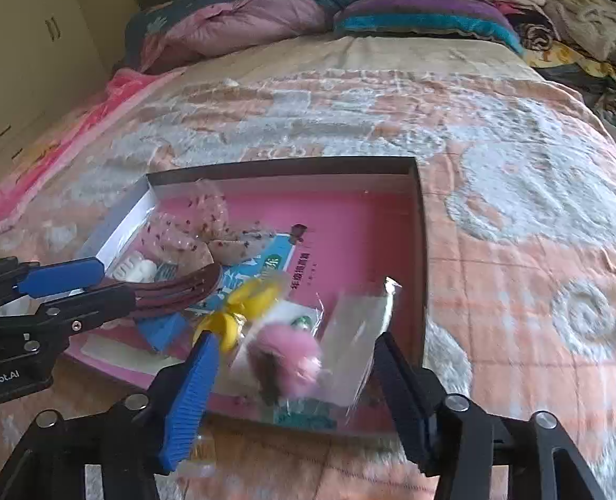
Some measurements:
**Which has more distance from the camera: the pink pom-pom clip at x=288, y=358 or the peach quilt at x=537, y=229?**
The peach quilt

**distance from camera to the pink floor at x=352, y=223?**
0.271 m

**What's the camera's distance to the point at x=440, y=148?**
0.340 m

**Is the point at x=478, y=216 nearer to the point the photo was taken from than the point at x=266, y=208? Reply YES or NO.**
YES

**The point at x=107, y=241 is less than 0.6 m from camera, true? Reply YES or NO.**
YES

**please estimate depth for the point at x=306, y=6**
0.959 m

